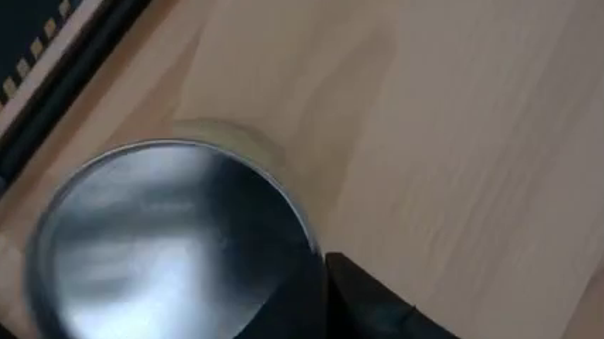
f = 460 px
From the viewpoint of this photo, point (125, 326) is 11 cm away.
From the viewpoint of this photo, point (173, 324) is 11 cm away.
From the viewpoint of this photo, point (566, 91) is 20 cm away.
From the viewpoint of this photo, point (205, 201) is 11 cm away.
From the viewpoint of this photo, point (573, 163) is 20 cm away.
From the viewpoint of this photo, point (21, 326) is 36 cm away.
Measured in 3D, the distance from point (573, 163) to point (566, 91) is 3 cm.
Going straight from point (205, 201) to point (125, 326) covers 4 cm.
